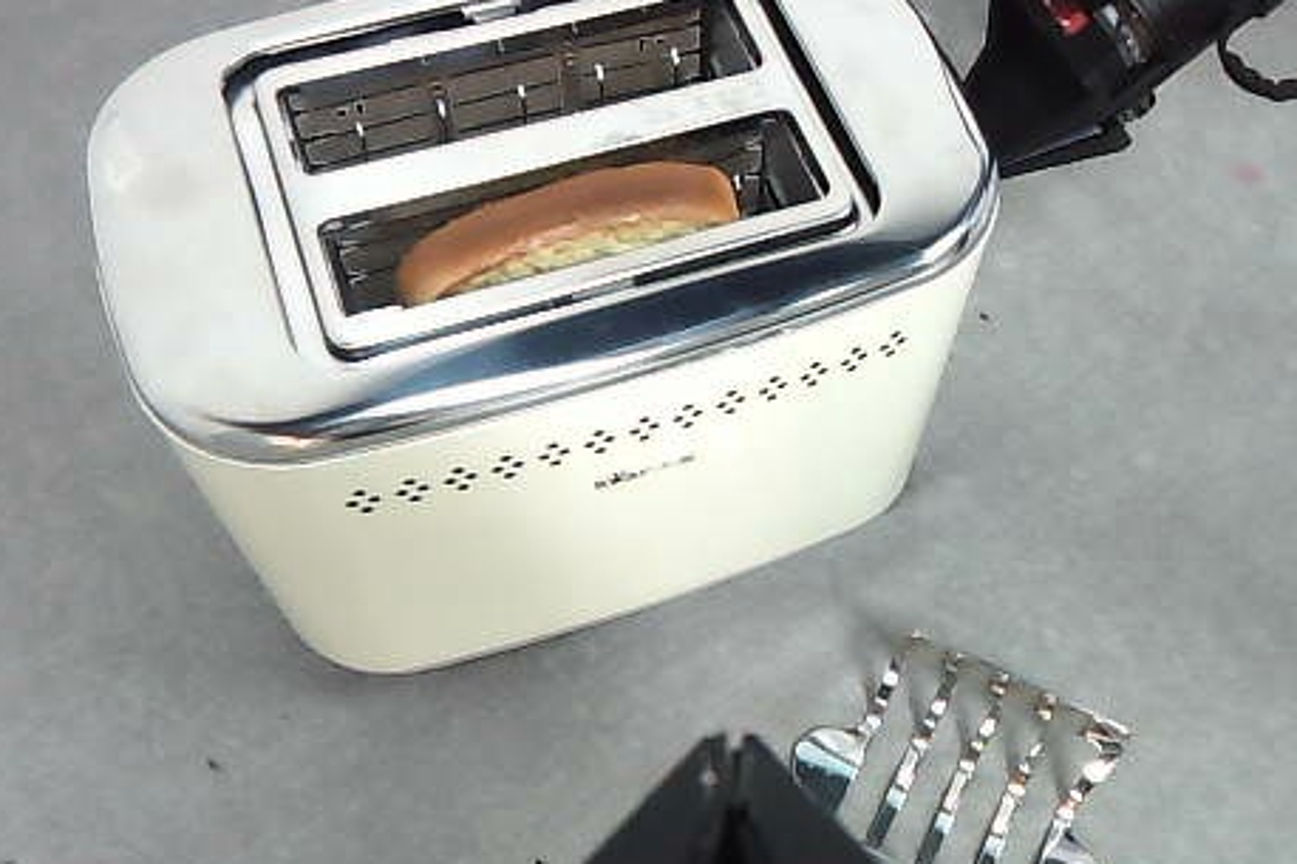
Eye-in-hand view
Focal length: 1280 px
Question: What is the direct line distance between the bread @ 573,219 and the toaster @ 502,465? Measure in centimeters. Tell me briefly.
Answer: The distance of the bread @ 573,219 from the toaster @ 502,465 is about 6.9 cm.

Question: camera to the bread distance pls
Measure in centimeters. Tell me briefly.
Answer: In camera coordinates, the bread has a depth of 34.3 cm.

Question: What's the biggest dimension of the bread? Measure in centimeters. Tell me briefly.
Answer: The estimate for the length of the bread is 9.3 cm.

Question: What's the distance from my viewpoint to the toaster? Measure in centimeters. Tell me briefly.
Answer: The distance from the camera to the toaster is 35.2 cm.

